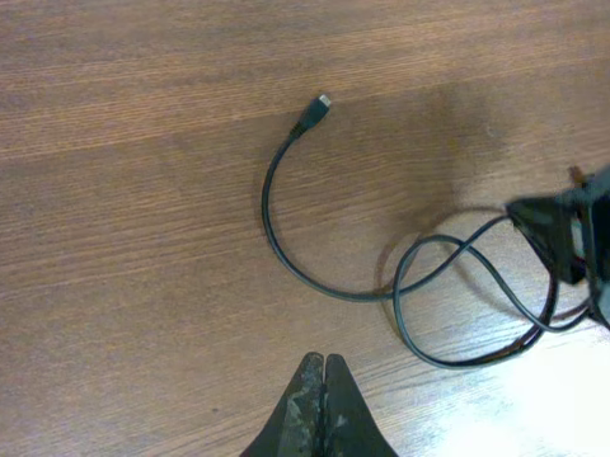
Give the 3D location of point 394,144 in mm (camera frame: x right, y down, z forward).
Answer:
(82, -77, 372)

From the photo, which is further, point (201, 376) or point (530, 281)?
point (530, 281)

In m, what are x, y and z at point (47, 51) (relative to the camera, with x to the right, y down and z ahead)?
(-0.199, -0.137, 0.330)

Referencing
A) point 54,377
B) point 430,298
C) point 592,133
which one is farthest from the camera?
point 592,133

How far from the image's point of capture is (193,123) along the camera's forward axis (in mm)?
346

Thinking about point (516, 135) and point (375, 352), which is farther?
point (516, 135)

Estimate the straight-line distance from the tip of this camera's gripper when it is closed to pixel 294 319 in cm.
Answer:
26.5

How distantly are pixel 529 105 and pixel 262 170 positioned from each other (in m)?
0.271

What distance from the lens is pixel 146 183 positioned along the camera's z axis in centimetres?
34.0

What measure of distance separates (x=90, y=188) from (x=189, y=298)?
0.381 feet

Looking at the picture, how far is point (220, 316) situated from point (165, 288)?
49 millimetres

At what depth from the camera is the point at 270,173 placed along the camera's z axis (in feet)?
1.153

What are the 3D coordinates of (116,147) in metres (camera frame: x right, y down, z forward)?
(-0.149, -0.064, 0.337)

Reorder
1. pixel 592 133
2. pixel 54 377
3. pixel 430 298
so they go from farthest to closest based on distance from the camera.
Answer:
pixel 592 133
pixel 430 298
pixel 54 377

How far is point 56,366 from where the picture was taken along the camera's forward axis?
0.328m

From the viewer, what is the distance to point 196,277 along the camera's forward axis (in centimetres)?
34.5

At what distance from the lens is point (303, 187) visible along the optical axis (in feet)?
1.178

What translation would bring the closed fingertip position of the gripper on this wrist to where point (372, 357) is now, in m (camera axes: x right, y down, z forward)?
(0.056, 0.082, 0.271)

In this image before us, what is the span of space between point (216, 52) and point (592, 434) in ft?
1.698

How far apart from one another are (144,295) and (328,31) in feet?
0.900

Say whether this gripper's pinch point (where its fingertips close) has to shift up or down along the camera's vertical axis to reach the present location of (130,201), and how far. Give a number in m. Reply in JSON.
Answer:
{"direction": "up", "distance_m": 0.056}

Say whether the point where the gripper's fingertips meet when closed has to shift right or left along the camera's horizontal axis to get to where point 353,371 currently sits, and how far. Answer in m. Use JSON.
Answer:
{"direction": "right", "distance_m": 0.039}

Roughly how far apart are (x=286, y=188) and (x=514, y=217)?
190 millimetres

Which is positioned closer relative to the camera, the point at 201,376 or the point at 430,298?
the point at 201,376

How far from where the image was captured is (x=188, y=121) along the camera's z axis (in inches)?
13.60

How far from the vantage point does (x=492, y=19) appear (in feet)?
1.277

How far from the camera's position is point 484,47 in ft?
1.271
